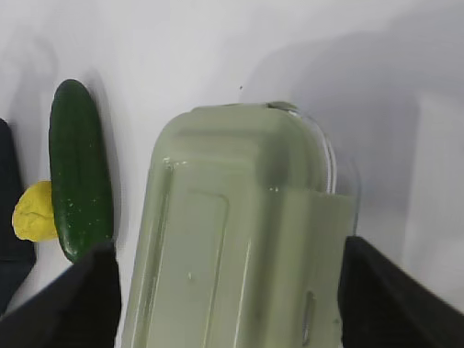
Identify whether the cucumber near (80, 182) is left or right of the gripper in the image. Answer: Left.
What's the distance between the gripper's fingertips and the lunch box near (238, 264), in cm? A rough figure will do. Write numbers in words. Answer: Four centimetres.
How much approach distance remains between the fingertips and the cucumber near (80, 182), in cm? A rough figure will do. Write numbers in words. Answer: Twenty-two centimetres.
